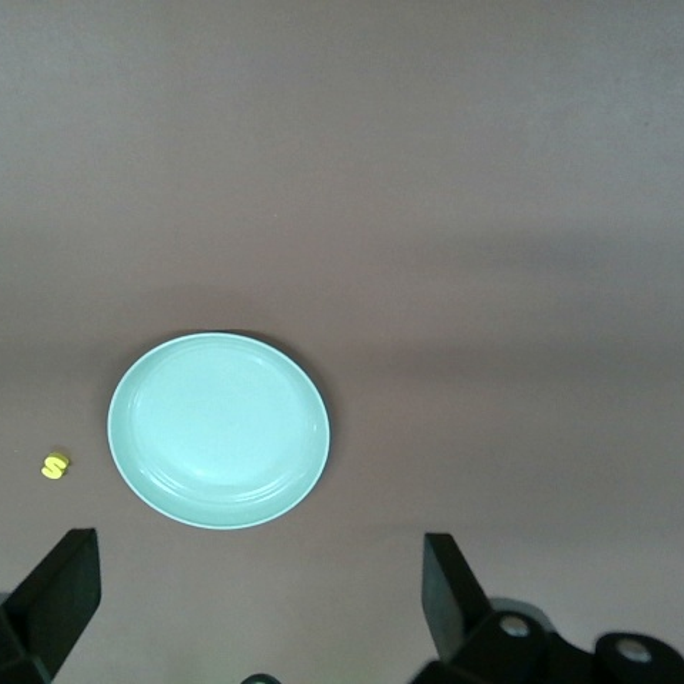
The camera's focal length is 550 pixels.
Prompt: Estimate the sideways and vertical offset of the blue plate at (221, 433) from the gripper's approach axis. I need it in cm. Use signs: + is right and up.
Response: (-6.2, -6.4)

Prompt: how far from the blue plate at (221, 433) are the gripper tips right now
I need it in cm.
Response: 35.8

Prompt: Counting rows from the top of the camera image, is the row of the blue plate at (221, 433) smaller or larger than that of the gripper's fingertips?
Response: smaller

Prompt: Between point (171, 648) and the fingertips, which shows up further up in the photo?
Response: the fingertips

